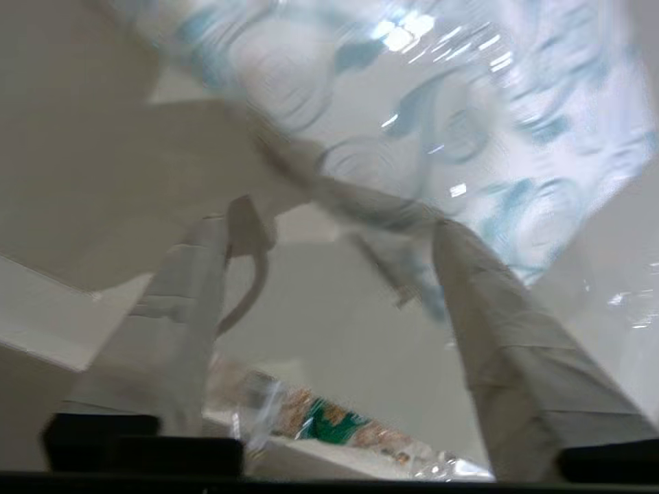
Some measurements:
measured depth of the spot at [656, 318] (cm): 31.9
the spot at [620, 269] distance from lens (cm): 27.8
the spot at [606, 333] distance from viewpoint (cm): 30.3
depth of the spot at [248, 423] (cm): 41.7
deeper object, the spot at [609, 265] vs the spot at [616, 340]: spot at [616, 340]
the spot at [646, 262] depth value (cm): 28.5
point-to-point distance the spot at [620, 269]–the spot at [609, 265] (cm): 1.2
